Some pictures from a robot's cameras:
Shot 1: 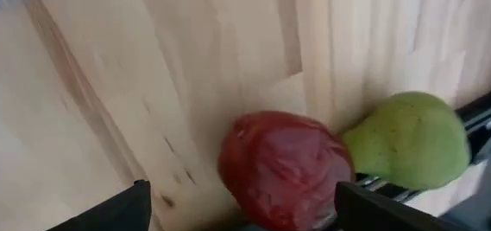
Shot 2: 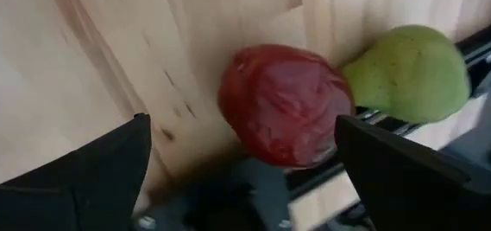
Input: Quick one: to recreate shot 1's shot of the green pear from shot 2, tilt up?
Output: yes
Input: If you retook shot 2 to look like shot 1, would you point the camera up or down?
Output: up
